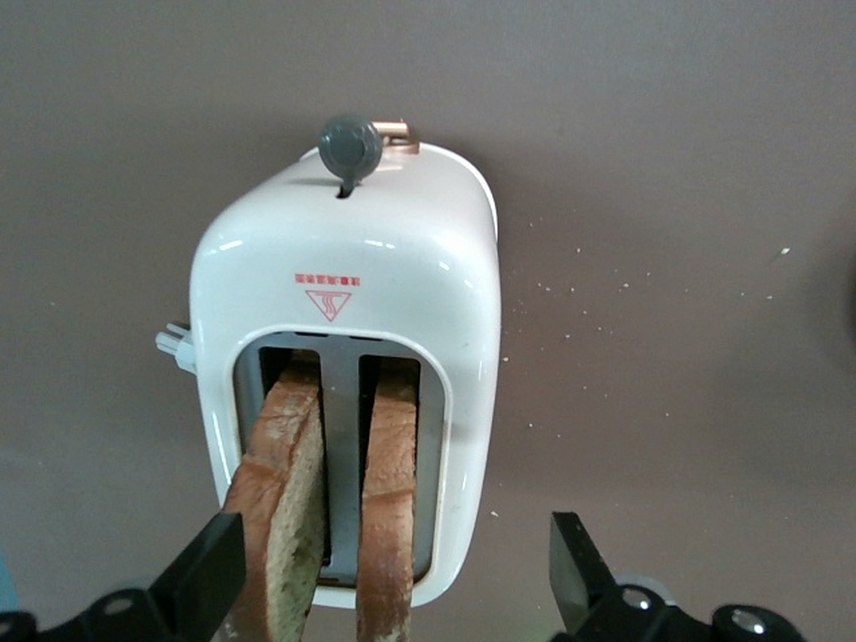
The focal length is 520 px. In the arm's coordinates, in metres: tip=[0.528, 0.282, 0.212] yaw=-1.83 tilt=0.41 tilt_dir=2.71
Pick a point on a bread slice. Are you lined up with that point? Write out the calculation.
Bread slice: at (384, 562)
Spot straight below the gripper: (410, 453)
Gap right in the image ≈ -0.006 m
Gap up in the image ≈ -0.016 m
Image right, in the arm's axes = (cos(yaw), sin(yaw)) = (cos(-1.83), sin(-1.83)) = (-0.256, -0.967)
Image up, in the arm's axes = (-sin(yaw), cos(yaw)) = (0.967, -0.256)
Move = gap right · image right + gap up · image up = -0.006 · (-0.256, -0.967) + (-0.016) · (0.967, -0.256) = (-0.014, 0.010) m
Goal = tip + move = (0.528, 0.282) + (-0.014, 0.010) = (0.514, 0.292) m
Length of the move = √((-0.014)² + 0.010²) = 0.017 m
Lined up (within 0.02 m)? 0.017 < 0.02, so yes
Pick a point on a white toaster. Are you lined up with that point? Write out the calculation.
White toaster: at (384, 270)
Spot straight below the gripper: (410, 453)
Gap right in the image ≈ -0.011 m
Gap up in the image ≈ 0.061 m
Image right, in the arm's axes = (cos(yaw), sin(yaw)) = (cos(-1.83), sin(-1.83)) = (-0.256, -0.967)
Image up, in the arm's axes = (-sin(yaw), cos(yaw)) = (0.967, -0.256)
Move = gap right · image right + gap up · image up = -0.011 · (-0.256, -0.967) + 0.061 · (0.967, -0.256) = (0.062, -0.005) m
Goal = tip + move = (0.528, 0.282) + (0.062, -0.005) = (0.590, 0.277) m
Length of the move = √(0.062² + (-0.005)²) = 0.062 m
Lined up (within 0.02 m)? 0.062 ≥ 0.02, so no
